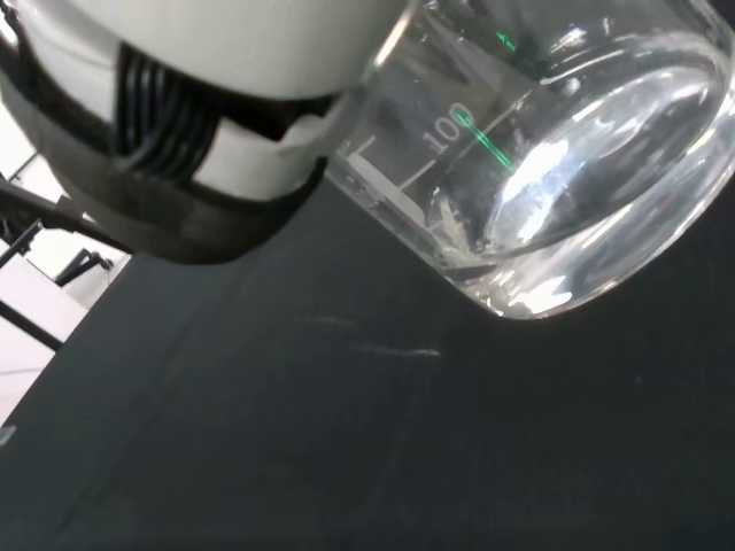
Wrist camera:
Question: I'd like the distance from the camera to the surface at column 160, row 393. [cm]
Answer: About 49.6 cm.

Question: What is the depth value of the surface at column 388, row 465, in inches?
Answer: About 12.0 in.

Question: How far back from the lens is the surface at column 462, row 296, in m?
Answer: About 0.360 m.

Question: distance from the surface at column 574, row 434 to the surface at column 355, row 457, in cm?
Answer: About 10.6 cm.

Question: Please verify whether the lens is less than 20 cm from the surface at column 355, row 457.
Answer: Nope.

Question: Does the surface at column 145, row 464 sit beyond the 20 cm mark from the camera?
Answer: Yep.

